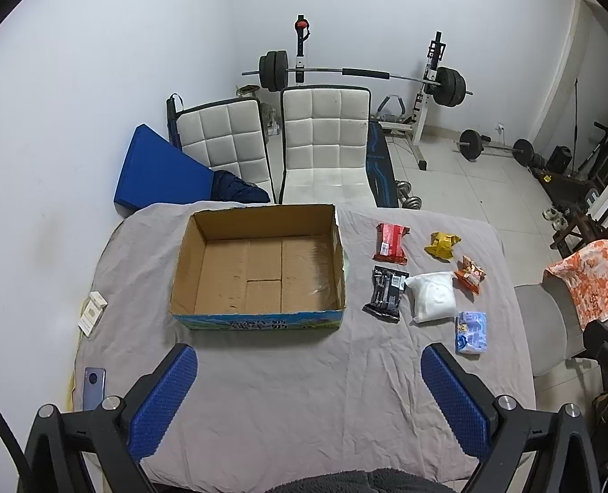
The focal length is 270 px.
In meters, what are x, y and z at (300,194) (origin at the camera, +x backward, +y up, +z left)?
(-1.180, 0.231, 0.017)

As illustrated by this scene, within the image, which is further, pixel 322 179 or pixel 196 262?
pixel 322 179

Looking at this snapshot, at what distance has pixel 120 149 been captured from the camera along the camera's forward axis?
2.214 feet

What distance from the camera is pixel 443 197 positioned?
5.793ft

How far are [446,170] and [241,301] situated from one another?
2047 mm

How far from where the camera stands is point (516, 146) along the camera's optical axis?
6.924ft

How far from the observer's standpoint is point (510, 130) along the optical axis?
6.678ft

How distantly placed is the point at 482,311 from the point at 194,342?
0.657 metres

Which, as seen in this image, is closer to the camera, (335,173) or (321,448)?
(321,448)

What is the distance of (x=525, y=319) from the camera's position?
2.587 feet

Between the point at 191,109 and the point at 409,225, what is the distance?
37.20 inches

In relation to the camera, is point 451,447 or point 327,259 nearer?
point 451,447

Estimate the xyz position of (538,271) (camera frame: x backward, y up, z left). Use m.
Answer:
(-1.383, -0.139, -1.656)

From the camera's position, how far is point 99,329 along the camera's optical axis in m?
0.504

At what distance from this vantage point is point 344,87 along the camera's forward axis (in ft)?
3.338

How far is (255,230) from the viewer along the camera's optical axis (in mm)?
638

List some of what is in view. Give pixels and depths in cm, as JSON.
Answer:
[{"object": "grey-covered table", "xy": [307, 398], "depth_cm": 44.7}, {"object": "phone", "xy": [94, 387], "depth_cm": 42.5}, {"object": "empty open cardboard box", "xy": [258, 270], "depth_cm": 61.1}, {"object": "small white box", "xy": [92, 312], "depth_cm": 51.2}, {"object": "white bag", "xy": [433, 297], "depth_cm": 51.8}]

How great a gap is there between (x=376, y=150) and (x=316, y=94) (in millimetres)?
868
